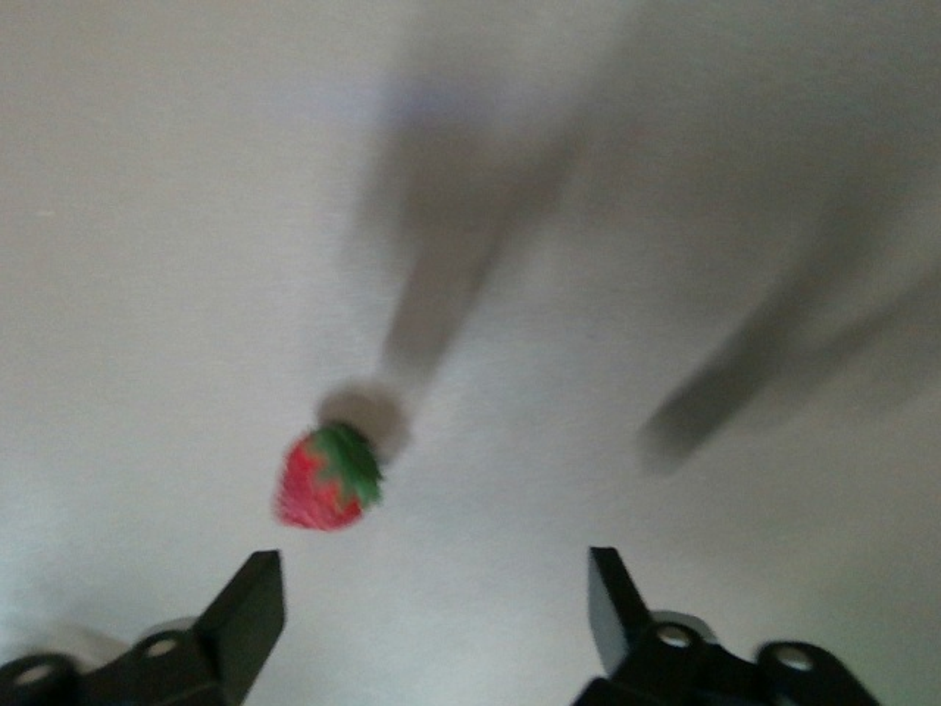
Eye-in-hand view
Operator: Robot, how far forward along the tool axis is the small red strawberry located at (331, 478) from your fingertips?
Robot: Approximately 0.025 m.
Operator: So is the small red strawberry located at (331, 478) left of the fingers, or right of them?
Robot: Left.
